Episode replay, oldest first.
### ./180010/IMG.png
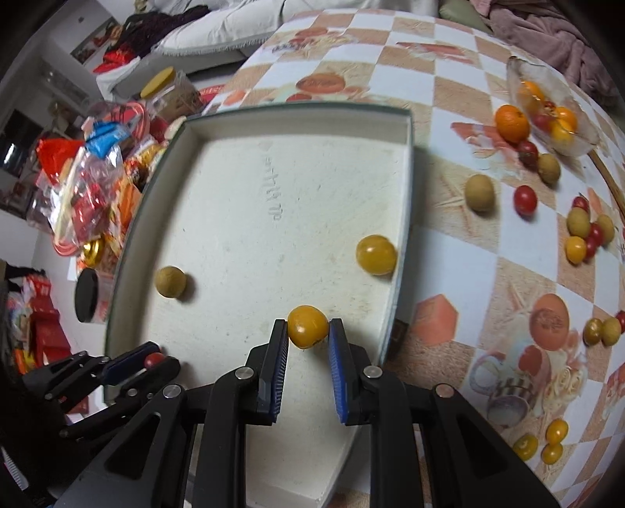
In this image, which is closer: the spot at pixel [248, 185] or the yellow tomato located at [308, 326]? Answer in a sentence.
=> Of the spot at pixel [248, 185] and the yellow tomato located at [308, 326], the shallower in depth is the yellow tomato located at [308, 326].
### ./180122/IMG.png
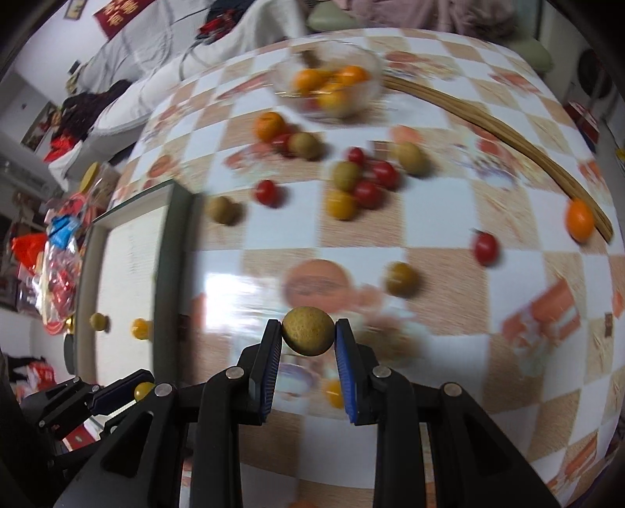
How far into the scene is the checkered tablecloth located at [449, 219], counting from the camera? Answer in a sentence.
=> From the lens, the checkered tablecloth located at [449, 219] is about 16.0 cm away.
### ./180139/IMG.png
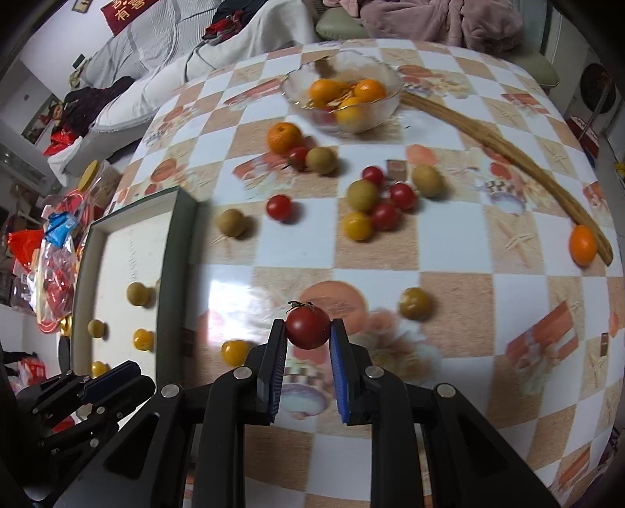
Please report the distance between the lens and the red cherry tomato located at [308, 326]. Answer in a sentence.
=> Relative to the camera, the red cherry tomato located at [308, 326] sits at a depth of 11.1 cm.
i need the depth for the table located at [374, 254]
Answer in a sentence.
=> The distance from the camera to the table located at [374, 254] comes out to 17.6 cm.
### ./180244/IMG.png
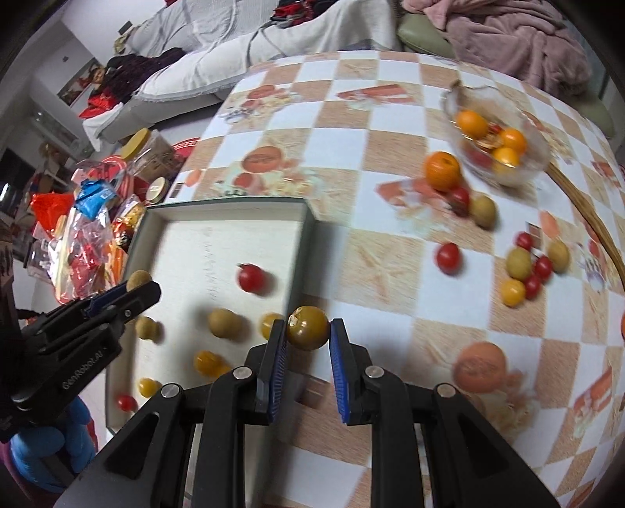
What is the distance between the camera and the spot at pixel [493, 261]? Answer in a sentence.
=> Measured from the camera, the spot at pixel [493, 261] is 15.7 cm away.
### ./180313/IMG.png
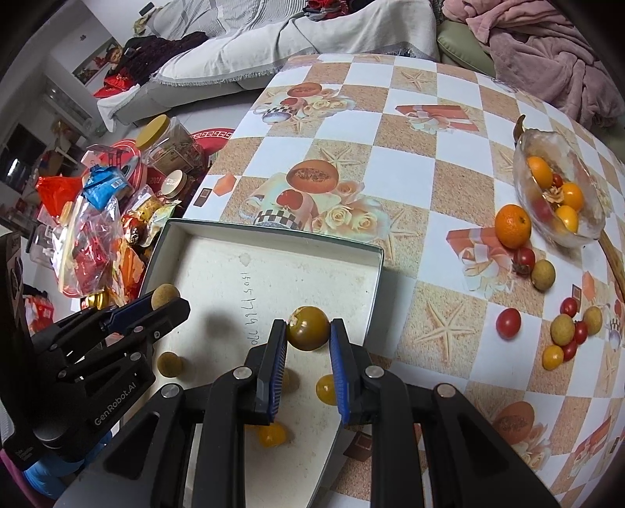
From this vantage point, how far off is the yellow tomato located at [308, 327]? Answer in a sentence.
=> Looking through the camera, the yellow tomato located at [308, 327] is about 11.2 cm away.
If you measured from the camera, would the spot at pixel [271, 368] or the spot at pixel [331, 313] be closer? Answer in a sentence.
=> Between the spot at pixel [271, 368] and the spot at pixel [331, 313], the one closer to the camera is the spot at pixel [271, 368].
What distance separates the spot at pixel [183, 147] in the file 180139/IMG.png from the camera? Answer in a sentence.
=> The distance from the camera to the spot at pixel [183, 147] in the file 180139/IMG.png comes out to 28.5 cm.
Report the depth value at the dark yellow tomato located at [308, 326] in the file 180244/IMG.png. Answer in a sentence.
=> The dark yellow tomato located at [308, 326] in the file 180244/IMG.png lies at roughly 11.3 cm from the camera.
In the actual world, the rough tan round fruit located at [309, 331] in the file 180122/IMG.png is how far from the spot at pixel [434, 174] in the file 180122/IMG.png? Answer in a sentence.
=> The Euclidean distance from the rough tan round fruit located at [309, 331] in the file 180122/IMG.png to the spot at pixel [434, 174] in the file 180122/IMG.png measures 16.4 cm.
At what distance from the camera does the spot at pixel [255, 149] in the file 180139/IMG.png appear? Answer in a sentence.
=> The spot at pixel [255, 149] in the file 180139/IMG.png appears at a camera distance of 24.2 cm.
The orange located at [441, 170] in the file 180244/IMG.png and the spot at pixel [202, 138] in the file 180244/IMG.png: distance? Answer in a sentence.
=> As the crow flies, the orange located at [441, 170] in the file 180244/IMG.png to the spot at pixel [202, 138] in the file 180244/IMG.png is 33.6 cm.
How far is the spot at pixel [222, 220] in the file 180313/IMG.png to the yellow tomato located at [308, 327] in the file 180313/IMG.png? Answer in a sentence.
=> The distance from the spot at pixel [222, 220] in the file 180313/IMG.png to the yellow tomato located at [308, 327] in the file 180313/IMG.png is 17.2 cm.
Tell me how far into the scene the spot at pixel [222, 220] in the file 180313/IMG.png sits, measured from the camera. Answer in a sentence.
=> The distance between the lens and the spot at pixel [222, 220] in the file 180313/IMG.png is 23.7 cm.
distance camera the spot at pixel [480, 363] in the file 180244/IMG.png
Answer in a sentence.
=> From the look of it, the spot at pixel [480, 363] in the file 180244/IMG.png is 13.8 cm from the camera.
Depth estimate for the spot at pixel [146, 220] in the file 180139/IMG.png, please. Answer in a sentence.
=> Measured from the camera, the spot at pixel [146, 220] in the file 180139/IMG.png is 25.3 cm away.
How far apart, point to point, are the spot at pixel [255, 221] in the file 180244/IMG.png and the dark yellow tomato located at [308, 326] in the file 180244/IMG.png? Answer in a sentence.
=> From the spot at pixel [255, 221] in the file 180244/IMG.png to the dark yellow tomato located at [308, 326] in the file 180244/IMG.png it is 14.6 cm.
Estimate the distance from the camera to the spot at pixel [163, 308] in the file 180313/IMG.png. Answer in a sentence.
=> The picture puts the spot at pixel [163, 308] in the file 180313/IMG.png at a depth of 14.2 cm.
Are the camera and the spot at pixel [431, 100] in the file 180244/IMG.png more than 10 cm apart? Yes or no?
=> Yes.
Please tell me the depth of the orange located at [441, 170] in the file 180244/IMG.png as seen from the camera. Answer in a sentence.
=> Seen from the camera, the orange located at [441, 170] in the file 180244/IMG.png lies at a depth of 16.6 cm.
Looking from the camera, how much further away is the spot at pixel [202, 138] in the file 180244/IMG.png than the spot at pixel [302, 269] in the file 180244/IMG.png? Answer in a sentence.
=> Seen from the camera, the spot at pixel [202, 138] in the file 180244/IMG.png lies further off than the spot at pixel [302, 269] in the file 180244/IMG.png by about 12.5 cm.
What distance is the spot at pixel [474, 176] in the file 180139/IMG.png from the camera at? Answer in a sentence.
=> Seen from the camera, the spot at pixel [474, 176] in the file 180139/IMG.png lies at a depth of 17.3 cm.
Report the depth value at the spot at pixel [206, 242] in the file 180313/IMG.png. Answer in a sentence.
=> The range from the camera to the spot at pixel [206, 242] in the file 180313/IMG.png is 23.1 cm.
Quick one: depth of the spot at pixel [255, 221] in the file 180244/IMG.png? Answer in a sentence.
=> The estimated depth of the spot at pixel [255, 221] in the file 180244/IMG.png from the camera is 22.8 cm.
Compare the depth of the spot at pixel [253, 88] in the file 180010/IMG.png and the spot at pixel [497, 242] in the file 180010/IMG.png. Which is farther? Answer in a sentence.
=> Ranking the spot at pixel [253, 88] in the file 180010/IMG.png and the spot at pixel [497, 242] in the file 180010/IMG.png by depth, the farther comes out as the spot at pixel [253, 88] in the file 180010/IMG.png.
